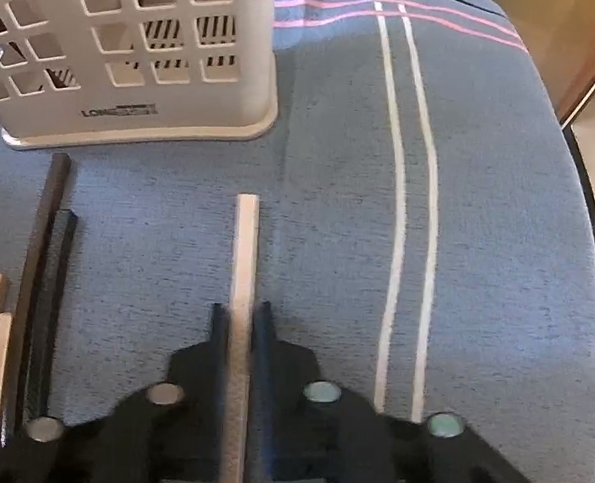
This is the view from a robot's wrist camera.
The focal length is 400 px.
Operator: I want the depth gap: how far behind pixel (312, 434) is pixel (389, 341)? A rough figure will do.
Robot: 51mm
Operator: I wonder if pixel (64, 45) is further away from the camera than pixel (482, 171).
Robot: no
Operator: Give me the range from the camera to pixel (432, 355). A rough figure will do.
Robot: 124mm
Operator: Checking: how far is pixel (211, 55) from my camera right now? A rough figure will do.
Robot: 120mm
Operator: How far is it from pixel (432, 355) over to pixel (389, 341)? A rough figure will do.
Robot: 16mm
